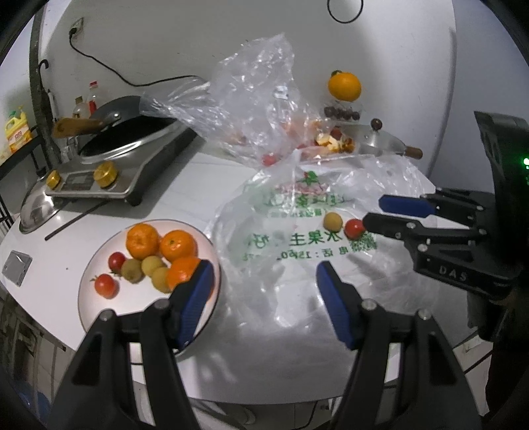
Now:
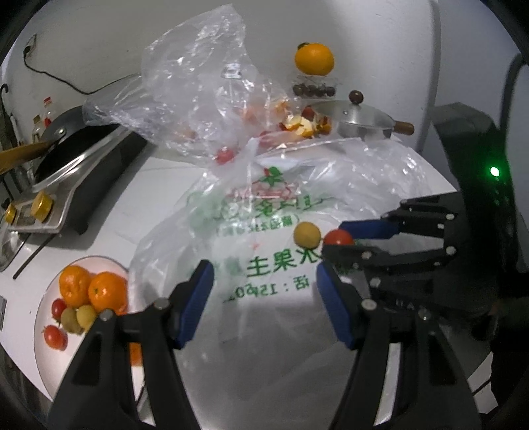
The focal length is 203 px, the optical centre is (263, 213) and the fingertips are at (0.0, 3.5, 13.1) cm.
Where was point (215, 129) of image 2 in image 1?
[265, 137]
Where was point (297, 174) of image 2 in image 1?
[328, 178]
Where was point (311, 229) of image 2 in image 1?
[336, 217]
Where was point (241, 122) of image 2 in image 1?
[286, 135]
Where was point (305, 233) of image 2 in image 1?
[333, 218]
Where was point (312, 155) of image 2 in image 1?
[338, 166]
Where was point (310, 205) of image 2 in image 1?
[335, 203]
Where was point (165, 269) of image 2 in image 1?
[229, 235]
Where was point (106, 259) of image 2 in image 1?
[177, 222]
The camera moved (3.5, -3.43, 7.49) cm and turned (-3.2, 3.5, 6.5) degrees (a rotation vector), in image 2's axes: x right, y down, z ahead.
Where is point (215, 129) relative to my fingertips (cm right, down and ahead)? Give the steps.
Match in image 1: (265, 137)
Lens distortion: too large to triangulate
Depth: about 27.9 cm
Right of the camera: about -7.1 cm
Down from the camera: about -12.6 cm
Offset = (right, down, depth) - fingertips = (-7.1, -12.6, 27.9) - (0.0, 3.5, 13.1) = (-7.1, -16.1, 14.8) cm
Would the fingertips close on that exact spot? no
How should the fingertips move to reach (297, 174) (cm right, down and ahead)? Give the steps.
Match in image 1: (328, 178)
Lens distortion: too large to triangulate
Depth: about 21.3 cm
Right of the camera: about 3.7 cm
Down from the camera: about -4.2 cm
Offset = (right, down, depth) - fingertips = (3.7, -4.2, 21.3) - (0.0, 3.5, 13.1) = (3.7, -7.7, 8.2) cm
Would the fingertips close on that exact spot? no
